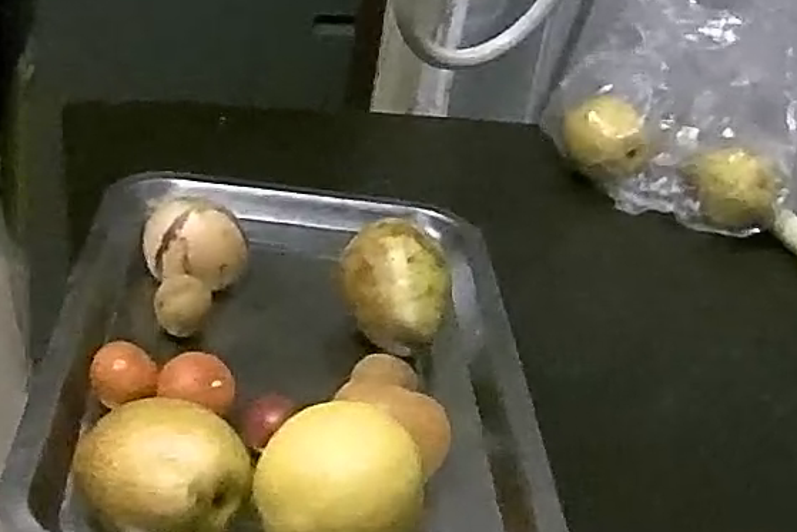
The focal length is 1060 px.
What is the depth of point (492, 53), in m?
0.951
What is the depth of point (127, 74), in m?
1.374
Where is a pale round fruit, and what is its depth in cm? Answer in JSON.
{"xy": [196, 241], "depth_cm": 49.7}
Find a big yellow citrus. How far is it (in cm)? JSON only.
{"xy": [338, 484], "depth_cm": 33.5}
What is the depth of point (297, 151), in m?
0.687
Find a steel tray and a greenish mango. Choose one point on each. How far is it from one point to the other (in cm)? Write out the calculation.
Steel tray: pixel (516, 417), depth: about 44.8 cm
Greenish mango: pixel (398, 284), depth: about 47.7 cm
Difference in the image plane: about 7.6 cm
Depth difference = 47.7 - 44.8 = 2.9 cm
Total distance = sqrt(difference in the image plane^2 + depth difference^2) = sqrt(7.6^2 + 2.9^2) = 8.1 cm
